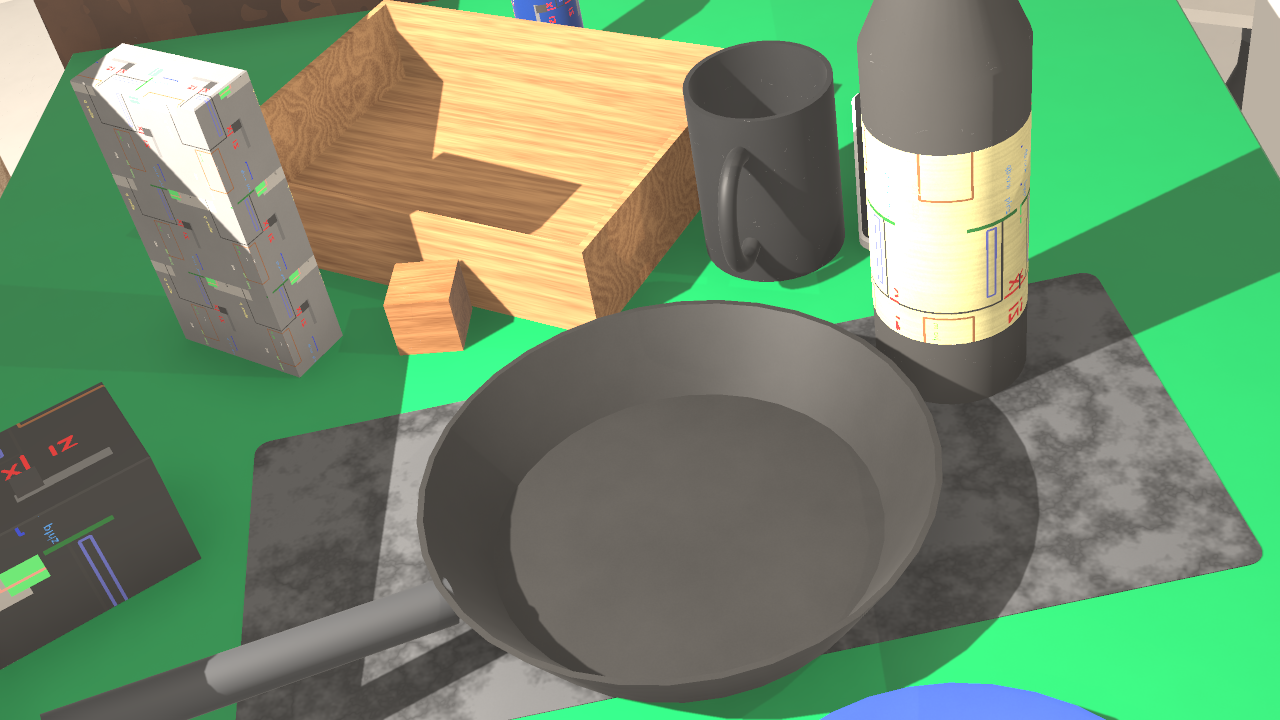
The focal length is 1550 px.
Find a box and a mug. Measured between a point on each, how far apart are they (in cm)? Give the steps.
Box: at (210, 204), depth: about 79.8 cm
Mug: at (766, 159), depth: about 81.3 cm
Gap across the image: about 28.9 cm
Depth gap = 81.3 - 79.8 = 1.5 cm
Straight-line distance = sqrt(gap across the image^2 + depth gap^2) = sqrt(28.9^2 + 1.5^2) = 28.9 cm
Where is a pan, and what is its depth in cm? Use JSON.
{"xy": [638, 514], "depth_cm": 74.4}
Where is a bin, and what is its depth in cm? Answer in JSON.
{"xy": [492, 156], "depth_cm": 100.1}
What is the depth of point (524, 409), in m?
0.78
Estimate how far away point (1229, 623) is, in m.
0.65
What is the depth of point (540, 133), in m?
1.01
